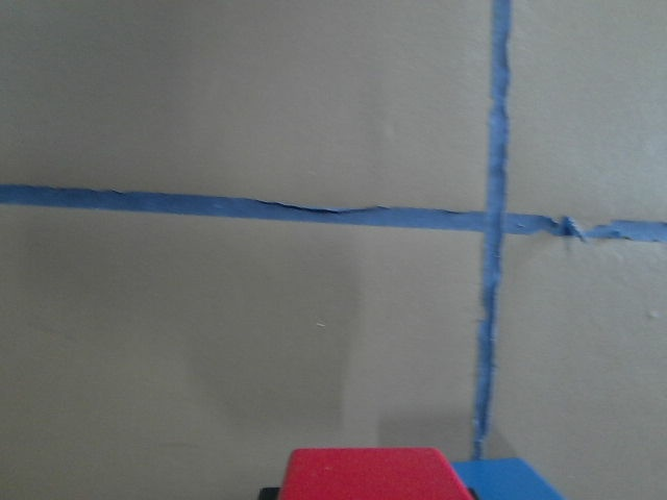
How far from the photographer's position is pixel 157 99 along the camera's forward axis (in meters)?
0.238

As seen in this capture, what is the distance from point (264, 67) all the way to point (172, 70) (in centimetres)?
4.5

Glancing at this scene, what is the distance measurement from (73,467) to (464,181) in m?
0.231

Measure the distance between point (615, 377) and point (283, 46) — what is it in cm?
23.1

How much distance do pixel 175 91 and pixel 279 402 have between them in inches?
6.29

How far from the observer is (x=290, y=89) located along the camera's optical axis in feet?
0.788

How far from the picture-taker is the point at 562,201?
0.241 metres

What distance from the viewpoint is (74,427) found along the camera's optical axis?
0.745ft

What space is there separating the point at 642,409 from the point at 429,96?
18.6 cm

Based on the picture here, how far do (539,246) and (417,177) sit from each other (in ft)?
0.226

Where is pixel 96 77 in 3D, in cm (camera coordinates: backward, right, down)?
(-23.8, -11.7, -8.6)

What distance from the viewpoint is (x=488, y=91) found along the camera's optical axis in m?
0.243

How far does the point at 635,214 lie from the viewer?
0.792ft

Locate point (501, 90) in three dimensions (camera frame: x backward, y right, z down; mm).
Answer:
(-243, 84, -82)

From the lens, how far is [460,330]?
235mm

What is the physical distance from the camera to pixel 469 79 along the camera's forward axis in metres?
0.243

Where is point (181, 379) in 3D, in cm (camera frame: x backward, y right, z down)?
(-23.0, -7.2, 6.0)

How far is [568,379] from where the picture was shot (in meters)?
0.236
